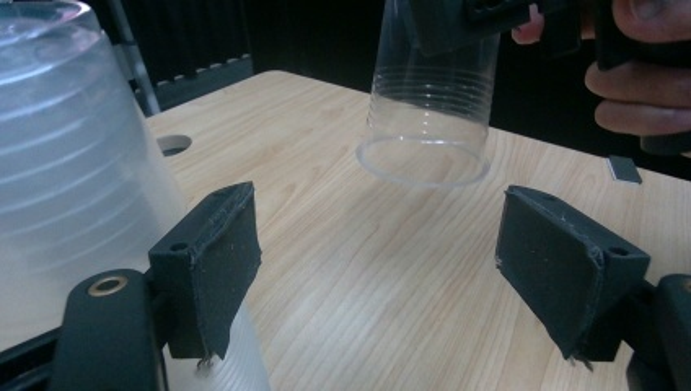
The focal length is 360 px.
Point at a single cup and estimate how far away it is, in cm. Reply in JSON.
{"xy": [427, 98], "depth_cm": 15.3}
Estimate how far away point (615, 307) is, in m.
0.069
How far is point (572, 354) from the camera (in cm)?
7.5
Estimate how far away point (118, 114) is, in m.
0.078
